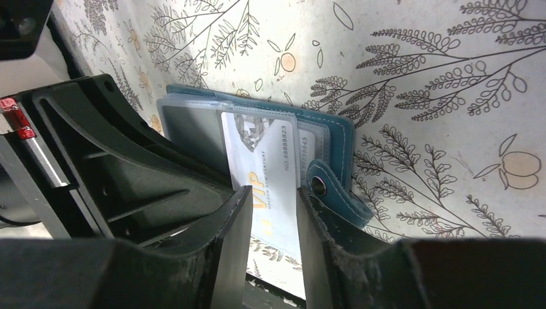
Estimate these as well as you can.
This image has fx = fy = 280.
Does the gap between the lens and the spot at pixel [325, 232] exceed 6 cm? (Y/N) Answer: Y
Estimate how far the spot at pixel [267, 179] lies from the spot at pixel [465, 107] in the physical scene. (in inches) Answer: 4.2
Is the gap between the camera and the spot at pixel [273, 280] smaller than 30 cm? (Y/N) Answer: Y
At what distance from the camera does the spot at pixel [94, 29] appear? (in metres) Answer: 0.286
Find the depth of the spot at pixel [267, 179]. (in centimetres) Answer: 16.9
